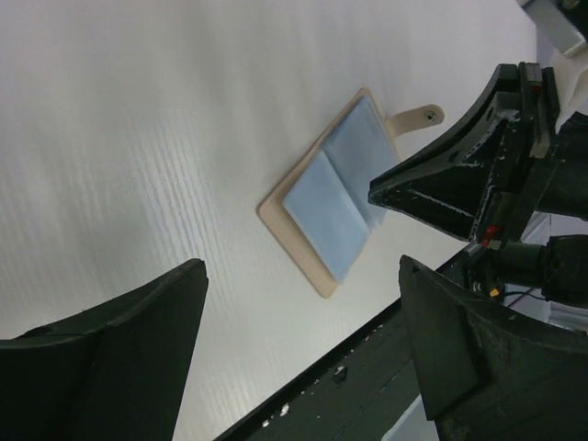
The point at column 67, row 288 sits 18 centimeters from the camera.
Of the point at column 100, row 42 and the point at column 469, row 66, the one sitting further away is the point at column 469, row 66.
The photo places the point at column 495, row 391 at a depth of 7 centimeters.
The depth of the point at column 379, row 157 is 32 centimeters.
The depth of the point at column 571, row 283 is 43 centimeters.
